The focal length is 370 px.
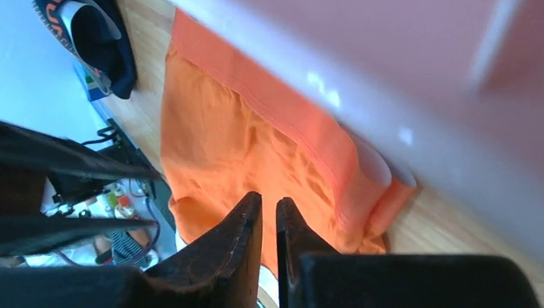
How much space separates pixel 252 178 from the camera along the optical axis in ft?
0.778

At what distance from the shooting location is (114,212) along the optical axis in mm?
1051

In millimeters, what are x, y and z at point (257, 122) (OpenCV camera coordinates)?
(-8, -17, 199)

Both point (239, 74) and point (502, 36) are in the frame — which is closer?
point (502, 36)

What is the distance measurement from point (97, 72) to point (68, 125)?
56.2 cm

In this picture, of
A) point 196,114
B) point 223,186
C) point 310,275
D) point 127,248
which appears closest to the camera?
point 310,275

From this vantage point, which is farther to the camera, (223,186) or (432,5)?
(223,186)

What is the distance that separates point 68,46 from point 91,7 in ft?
0.180

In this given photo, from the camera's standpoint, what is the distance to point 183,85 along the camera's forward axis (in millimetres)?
216

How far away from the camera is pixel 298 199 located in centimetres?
20.4

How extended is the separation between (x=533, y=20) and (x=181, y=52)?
0.164m

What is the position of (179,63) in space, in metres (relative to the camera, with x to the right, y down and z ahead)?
(-0.052, -0.051, 0.211)

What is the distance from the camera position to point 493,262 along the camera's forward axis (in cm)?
3.4

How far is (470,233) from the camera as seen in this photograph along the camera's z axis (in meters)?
0.134

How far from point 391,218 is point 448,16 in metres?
0.085

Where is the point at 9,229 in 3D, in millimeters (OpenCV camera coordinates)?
(-128, 37, 184)

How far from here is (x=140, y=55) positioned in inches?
15.60

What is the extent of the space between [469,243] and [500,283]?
0.119 metres

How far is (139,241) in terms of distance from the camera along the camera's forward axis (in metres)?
0.961

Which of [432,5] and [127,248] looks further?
[127,248]

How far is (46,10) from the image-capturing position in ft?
1.223

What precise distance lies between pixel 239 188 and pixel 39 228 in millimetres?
117

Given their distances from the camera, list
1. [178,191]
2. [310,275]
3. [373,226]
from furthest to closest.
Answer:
[178,191] > [373,226] > [310,275]
